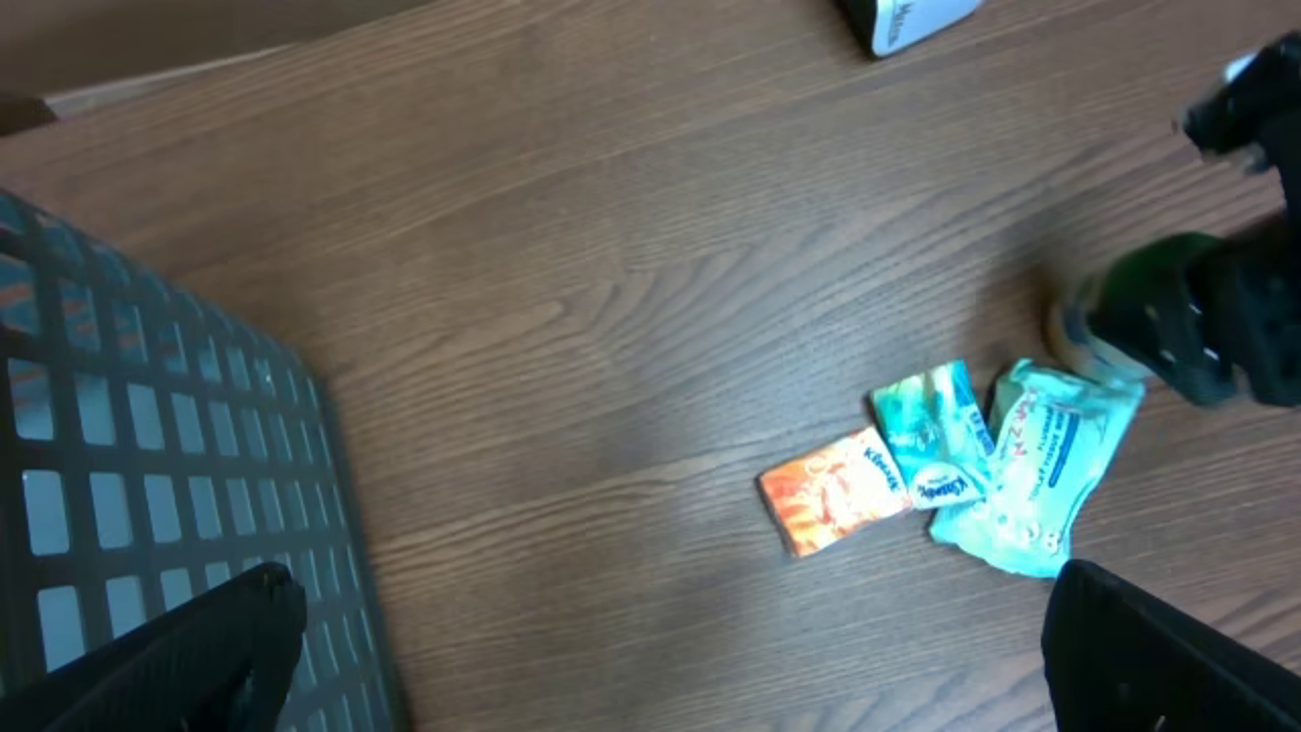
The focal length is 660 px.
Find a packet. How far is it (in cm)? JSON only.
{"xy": [1064, 415], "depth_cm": 37.2}
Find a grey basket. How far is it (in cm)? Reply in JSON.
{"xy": [173, 470], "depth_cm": 25.4}
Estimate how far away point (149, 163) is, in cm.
49.3
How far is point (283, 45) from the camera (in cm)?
50.1
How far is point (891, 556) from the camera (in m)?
0.40
